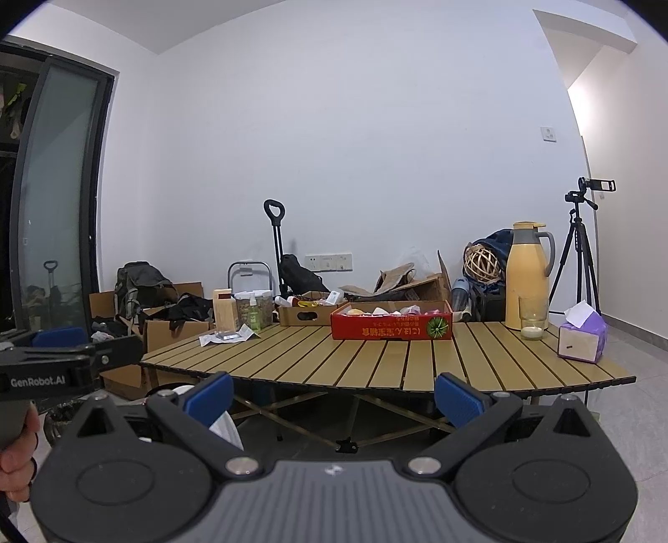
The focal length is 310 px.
Q: What's the camera's distance to the table at (376, 364)? Spell it out.
A: twenty-five inches
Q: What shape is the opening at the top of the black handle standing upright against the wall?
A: A rounded loop
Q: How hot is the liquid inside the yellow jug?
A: I can't tell that from the photo.
Q: Quick one: depth of the point at (475, 106)? Spell it out.
A: fifty-one inches
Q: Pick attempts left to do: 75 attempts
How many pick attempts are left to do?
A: 75 attempts
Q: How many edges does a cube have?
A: 12 edges
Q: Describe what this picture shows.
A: A gripper faces a slatted folding table holding boxes, a yellow jug and other items in a white-walled room, with a tripod standing to the right.
